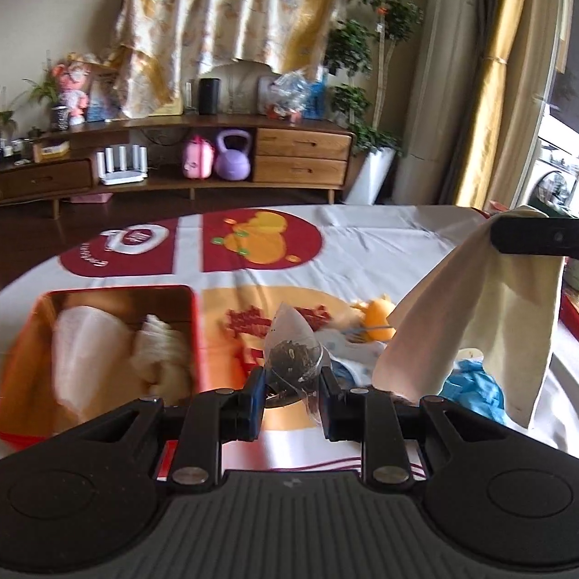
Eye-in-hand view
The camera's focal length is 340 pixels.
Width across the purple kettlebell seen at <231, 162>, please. 0.15 m
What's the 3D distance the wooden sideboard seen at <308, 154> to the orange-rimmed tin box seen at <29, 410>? 1.69 m
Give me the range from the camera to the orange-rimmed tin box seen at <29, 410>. 0.24 m
